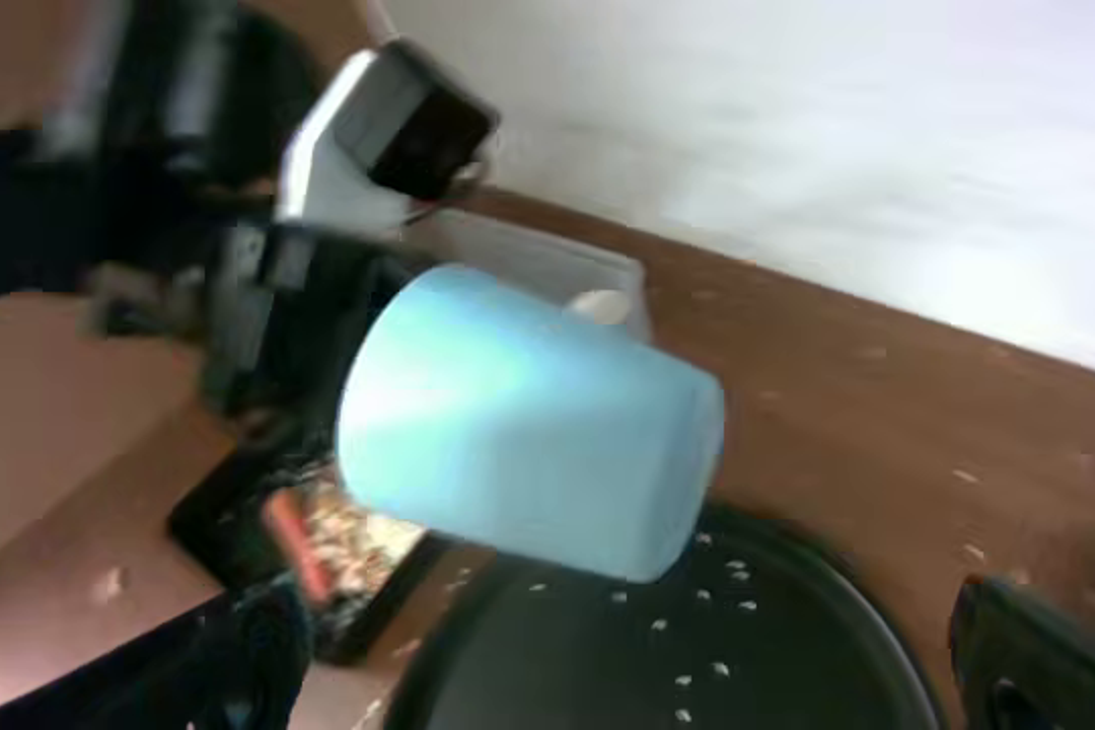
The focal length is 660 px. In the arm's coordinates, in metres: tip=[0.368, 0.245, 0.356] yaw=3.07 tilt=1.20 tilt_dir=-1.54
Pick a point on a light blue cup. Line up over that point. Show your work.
Light blue cup: pixel (530, 428)
Where the gripper would land: below the picture
Error right in the picture ≈ -0.029 m
Error up in the picture ≈ 0.055 m
Picture right, in the arm's axes = (cos(yaw), sin(yaw)) = (cos(3.07), sin(3.07)) = (-0.997, 0.072)
Picture up, in the arm's axes = (-sin(yaw), cos(yaw)) = (-0.072, -0.997)
Move = error right × picture right + error up × picture up = -0.029 × (-0.997, 0.072) + 0.055 × (-0.072, -0.997) = (0.025, -0.057) m
Goal = tip + move = (0.368, 0.245) + (0.025, -0.057) = (0.393, 0.188) m
Distance to move = √(0.025² + (-0.057)²) = 0.062 m
Lined up to begin with (within 0.02 m)? 0.062 ≥ 0.02, so no
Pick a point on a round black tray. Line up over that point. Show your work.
Round black tray: pixel (741, 645)
Where the gripper would land: below the picture
Error right in the picture ≈ -0.016 m
Error up in the picture ≈ 0.124 m
Picture right, in the arm's axes = (cos(yaw), sin(yaw)) = (cos(3.07), sin(3.07)) = (-0.997, 0.072)
Picture up, in the arm's axes = (-sin(yaw), cos(yaw)) = (-0.072, -0.997)
Move = error right × picture right + error up × picture up = -0.016 × (-0.997, 0.072) + 0.124 × (-0.072, -0.997) = (0.007, -0.125) m
Goal = tip + move = (0.368, 0.245) + (0.007, -0.125) = (0.375, 0.120) m
Distance to move = √(0.007² + (-0.125)²) = 0.125 m
Lined up to begin with (within 0.02 m)? 0.125 ≥ 0.02, so no
